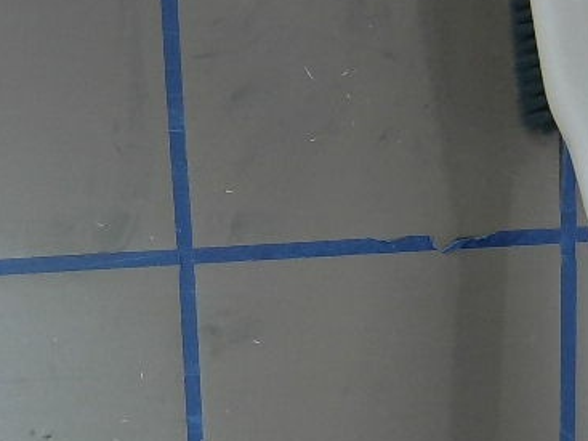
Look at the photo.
Estimate depth: the point at x=452, y=360.
a: 30 cm
b: 48 cm
Answer:
b
Depth of the point at x=580, y=18 from the viewer?
a: 19 cm
b: 9 cm
c: 42 cm
d: 4 cm
Answer:
c
What depth does the camera see the point at x=88, y=53 at?
a: 65 cm
b: 44 cm
c: 95 cm
Answer:
b
What's the distance to the point at x=169, y=29 from the camera position?
a: 4 cm
b: 44 cm
c: 20 cm
d: 9 cm
Answer:
b
Distance between the point at x=136, y=156 and the point at x=372, y=101 please
a: 15 cm
b: 3 cm
c: 1 cm
d: 7 cm
Answer:
a
Camera-to-point at x=462, y=201 range?
a: 98 cm
b: 47 cm
Answer:
b
Tell me the distance from the viewpoint to the point at x=136, y=156.
a: 28 cm
b: 18 cm
c: 70 cm
d: 45 cm
Answer:
d
So how far away from us is the point at x=372, y=101 in this picture?
a: 46 cm
b: 488 cm
c: 101 cm
d: 222 cm
Answer:
a
